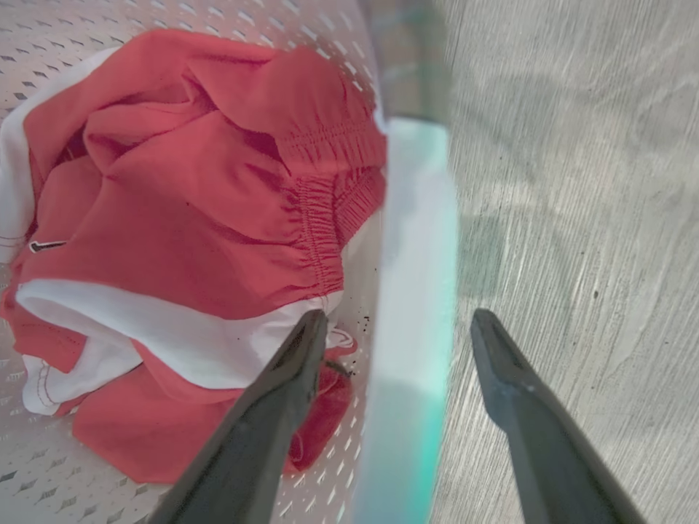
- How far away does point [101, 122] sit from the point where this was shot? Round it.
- Approx. 0.16 m
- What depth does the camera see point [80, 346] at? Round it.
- Approx. 0.20 m
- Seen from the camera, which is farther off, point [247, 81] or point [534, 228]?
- Point [534, 228]
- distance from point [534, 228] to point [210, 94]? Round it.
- Approx. 0.17 m
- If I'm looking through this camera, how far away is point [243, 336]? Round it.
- Approx. 0.16 m
